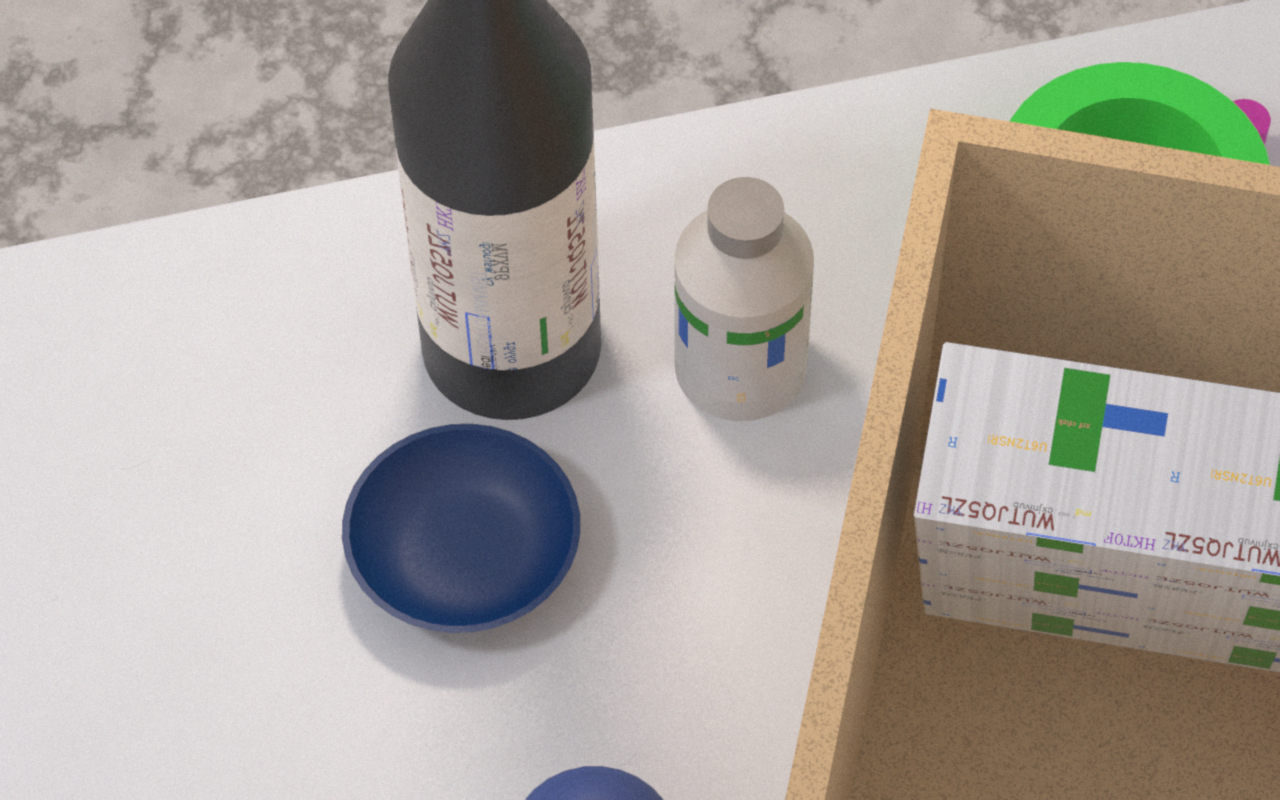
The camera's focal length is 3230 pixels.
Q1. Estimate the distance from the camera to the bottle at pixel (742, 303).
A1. 1.27m.

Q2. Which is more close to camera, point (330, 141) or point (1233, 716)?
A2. Point (1233, 716).

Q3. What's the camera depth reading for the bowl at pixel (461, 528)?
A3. 1.31m.

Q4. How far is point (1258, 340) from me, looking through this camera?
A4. 1.21m.

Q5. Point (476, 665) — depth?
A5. 1.28m.

